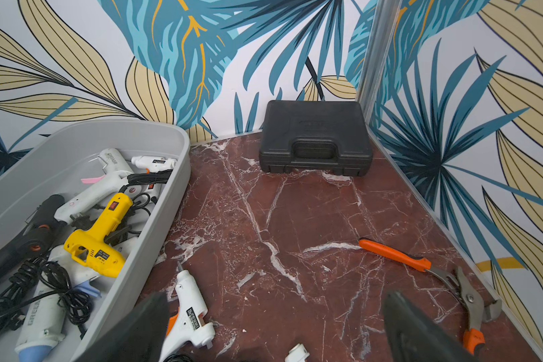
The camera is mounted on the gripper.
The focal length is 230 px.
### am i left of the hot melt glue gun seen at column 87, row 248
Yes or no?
no

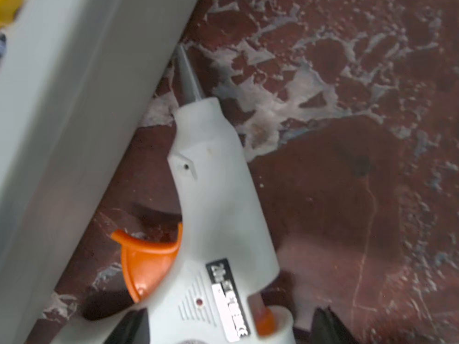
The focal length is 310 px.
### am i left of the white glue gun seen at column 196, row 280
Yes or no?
no

